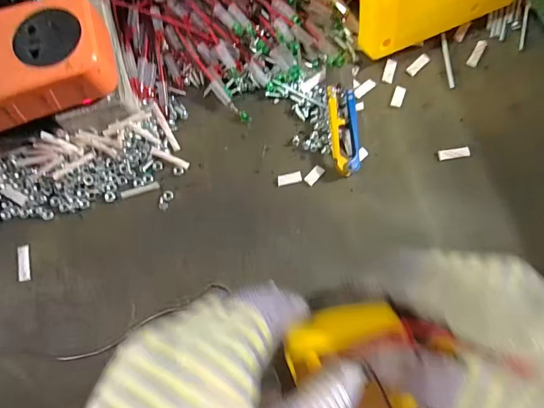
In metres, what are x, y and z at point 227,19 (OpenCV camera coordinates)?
(-0.032, -0.135, 0.278)

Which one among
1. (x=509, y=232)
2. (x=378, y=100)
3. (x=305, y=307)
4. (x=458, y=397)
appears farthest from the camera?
(x=378, y=100)

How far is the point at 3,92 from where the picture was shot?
227 mm

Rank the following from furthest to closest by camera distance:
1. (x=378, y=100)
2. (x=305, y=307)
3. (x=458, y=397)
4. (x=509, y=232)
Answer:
(x=378, y=100) → (x=509, y=232) → (x=305, y=307) → (x=458, y=397)

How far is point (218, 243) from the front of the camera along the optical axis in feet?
0.870

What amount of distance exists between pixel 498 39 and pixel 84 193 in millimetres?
339

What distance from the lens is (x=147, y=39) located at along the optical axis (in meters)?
0.287

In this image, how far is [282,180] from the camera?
27.5 centimetres

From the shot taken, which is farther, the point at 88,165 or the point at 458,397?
the point at 88,165

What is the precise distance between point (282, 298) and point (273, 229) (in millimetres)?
86

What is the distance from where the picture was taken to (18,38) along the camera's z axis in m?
0.234

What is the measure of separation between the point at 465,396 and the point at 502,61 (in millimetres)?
259

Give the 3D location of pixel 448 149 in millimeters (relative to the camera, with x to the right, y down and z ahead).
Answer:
(129, -40, 275)

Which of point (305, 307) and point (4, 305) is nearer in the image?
point (305, 307)

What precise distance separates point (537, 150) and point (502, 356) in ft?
0.629

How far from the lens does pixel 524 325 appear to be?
0.143 metres

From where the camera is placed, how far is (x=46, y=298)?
10.30 inches

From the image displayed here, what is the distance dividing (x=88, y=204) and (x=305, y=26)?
8.09 inches

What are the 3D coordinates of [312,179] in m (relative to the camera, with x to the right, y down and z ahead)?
(0.029, -0.018, 0.274)

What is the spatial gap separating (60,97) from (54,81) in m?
0.016

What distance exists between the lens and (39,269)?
0.267 metres

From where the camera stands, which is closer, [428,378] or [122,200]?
[428,378]

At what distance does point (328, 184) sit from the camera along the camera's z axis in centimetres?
27.3
